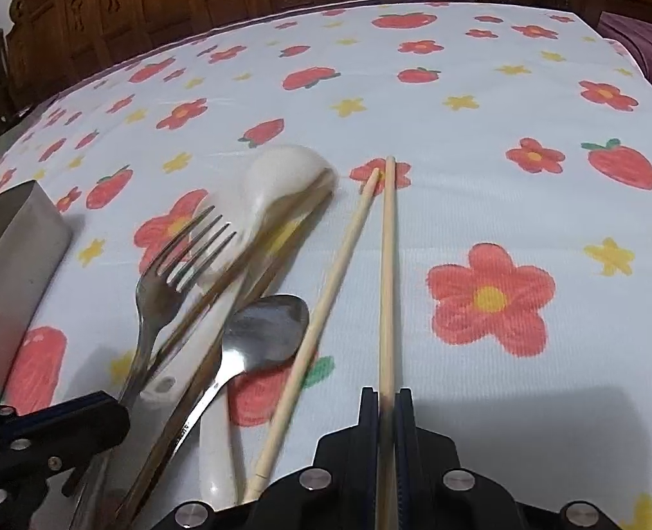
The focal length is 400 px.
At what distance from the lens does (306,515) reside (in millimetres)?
67

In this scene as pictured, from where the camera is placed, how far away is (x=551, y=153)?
20.7 cm

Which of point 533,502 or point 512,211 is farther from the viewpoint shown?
point 512,211

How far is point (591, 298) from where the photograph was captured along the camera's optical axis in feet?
0.465

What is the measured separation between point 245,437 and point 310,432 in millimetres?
27

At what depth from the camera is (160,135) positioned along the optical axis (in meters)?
0.335

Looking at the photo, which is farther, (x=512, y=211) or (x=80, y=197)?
(x=80, y=197)

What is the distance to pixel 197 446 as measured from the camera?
141 mm

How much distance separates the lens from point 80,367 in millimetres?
183

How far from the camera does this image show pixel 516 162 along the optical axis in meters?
0.207

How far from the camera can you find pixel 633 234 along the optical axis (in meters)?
0.157

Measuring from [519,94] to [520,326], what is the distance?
0.208 meters

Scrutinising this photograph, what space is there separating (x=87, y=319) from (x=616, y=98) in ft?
1.372

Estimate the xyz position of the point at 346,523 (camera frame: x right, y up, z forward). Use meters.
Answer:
(0.002, -0.050, 0.065)

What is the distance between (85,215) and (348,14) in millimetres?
430

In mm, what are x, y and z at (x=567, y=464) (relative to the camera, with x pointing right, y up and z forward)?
(81, -67, 104)

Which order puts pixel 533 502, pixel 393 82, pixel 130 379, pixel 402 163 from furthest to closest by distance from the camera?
pixel 393 82 > pixel 402 163 > pixel 130 379 > pixel 533 502

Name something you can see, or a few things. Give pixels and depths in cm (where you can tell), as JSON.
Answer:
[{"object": "fork", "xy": [182, 263]}, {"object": "pale chopstick", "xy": [386, 289], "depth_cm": 16.8}, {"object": "table", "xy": [516, 179], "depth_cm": 19.7}]
